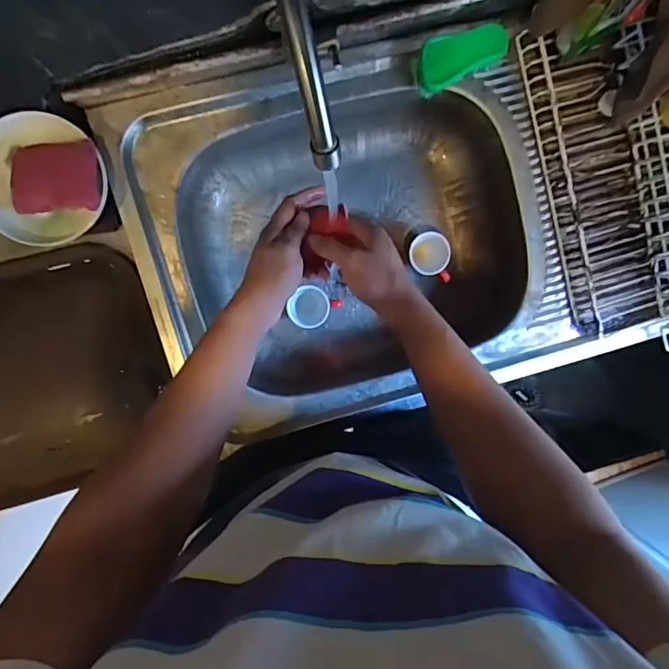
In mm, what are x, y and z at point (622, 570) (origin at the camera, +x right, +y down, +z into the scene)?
(184, 150, 308)

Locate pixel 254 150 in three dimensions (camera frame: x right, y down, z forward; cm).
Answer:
(-11.7, -26.9, 70.2)

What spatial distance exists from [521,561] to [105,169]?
598mm

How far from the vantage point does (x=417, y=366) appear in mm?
460

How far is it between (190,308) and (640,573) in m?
0.55

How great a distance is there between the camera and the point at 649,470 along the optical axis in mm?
1052

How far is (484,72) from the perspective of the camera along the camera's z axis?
24.97 inches

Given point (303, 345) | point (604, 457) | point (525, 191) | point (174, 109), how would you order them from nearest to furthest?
point (174, 109), point (525, 191), point (303, 345), point (604, 457)

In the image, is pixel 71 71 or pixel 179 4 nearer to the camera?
pixel 179 4

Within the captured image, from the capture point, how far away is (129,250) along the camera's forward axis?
618mm

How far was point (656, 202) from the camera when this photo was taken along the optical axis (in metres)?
0.66

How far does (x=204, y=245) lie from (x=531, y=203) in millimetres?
474

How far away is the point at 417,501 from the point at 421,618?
94 millimetres

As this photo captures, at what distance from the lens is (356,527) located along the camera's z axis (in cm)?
31.6

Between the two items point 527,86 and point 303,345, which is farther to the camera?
point 303,345

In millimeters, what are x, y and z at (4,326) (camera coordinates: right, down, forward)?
(-469, -12, 685)

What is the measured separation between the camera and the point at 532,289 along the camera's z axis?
686mm

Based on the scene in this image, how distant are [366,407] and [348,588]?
397 mm

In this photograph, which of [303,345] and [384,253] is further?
[303,345]

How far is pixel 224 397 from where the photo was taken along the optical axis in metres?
0.43

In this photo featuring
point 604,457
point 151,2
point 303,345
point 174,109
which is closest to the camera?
point 151,2

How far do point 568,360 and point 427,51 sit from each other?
479 millimetres

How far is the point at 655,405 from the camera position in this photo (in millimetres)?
1066
